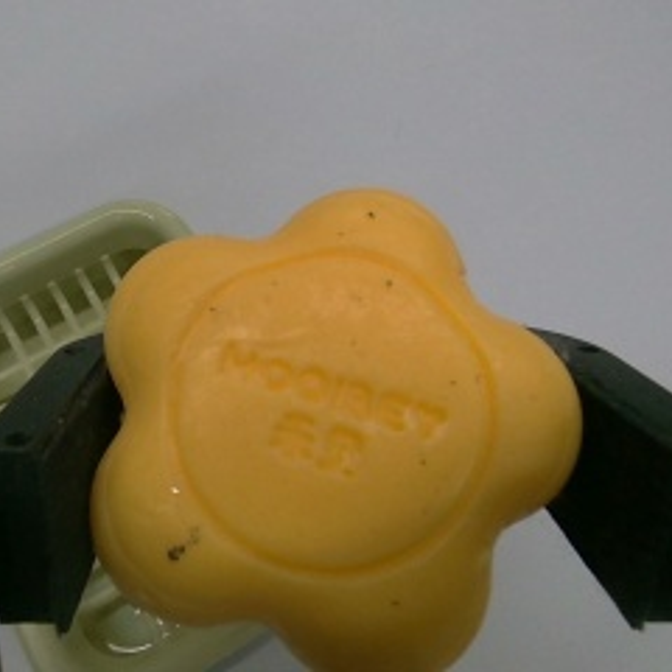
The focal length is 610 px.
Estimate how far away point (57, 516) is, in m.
0.067
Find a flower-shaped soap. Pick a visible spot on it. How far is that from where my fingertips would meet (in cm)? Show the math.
Where the fingertips would meet: pixel (309, 376), depth ≈ 11.4 cm
Flower-shaped soap: pixel (351, 427), depth ≈ 6.1 cm
Ahead = object depth - fingertip depth = 6.1 - 11.4 = -5.3 cm
Right of the fingertips ≈ 0.0 cm
Down from the fingertips ≈ 0.2 cm
Distance = √(ahead² + right² + down²) = √((-5.3)² + 0.0² + 0.2²) = 5.3 cm
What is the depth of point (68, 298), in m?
0.185
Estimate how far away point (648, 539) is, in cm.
6.8
